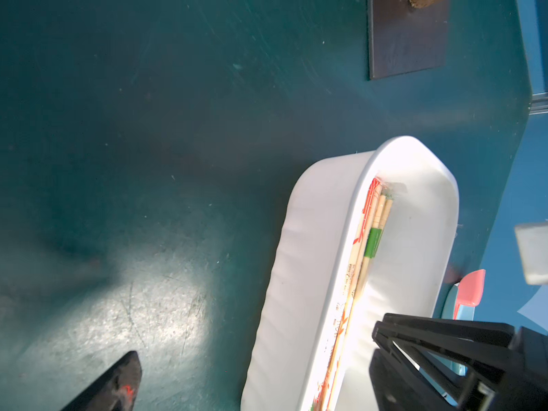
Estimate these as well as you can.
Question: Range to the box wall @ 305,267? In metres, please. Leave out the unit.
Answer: 0.136

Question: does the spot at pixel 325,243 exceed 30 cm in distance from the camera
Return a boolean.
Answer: false

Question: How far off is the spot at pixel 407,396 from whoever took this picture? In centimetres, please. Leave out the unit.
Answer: 7.2

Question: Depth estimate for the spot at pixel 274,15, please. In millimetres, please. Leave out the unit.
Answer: 141

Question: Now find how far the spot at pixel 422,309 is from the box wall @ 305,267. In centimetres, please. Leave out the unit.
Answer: 15.8

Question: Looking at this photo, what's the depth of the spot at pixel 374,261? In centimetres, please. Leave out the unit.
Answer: 24.5

